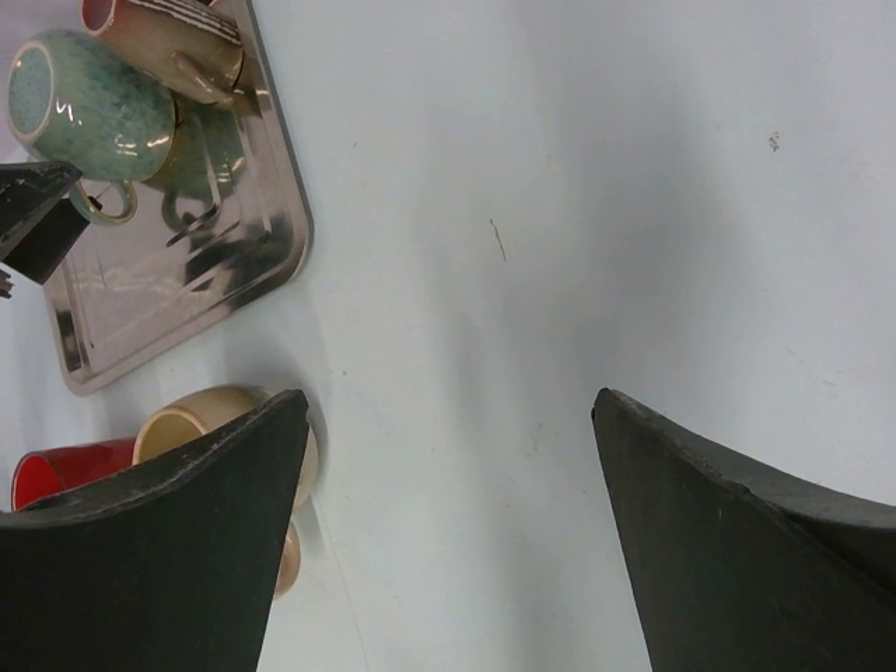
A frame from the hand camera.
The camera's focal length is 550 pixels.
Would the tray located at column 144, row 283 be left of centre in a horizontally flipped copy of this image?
No

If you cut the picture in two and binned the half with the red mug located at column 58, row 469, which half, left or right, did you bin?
Left

